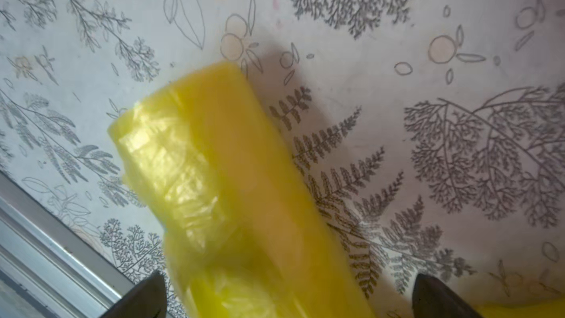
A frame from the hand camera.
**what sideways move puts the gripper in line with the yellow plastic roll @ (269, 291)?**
left 6 mm

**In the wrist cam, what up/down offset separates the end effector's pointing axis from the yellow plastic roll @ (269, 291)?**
up 8 mm

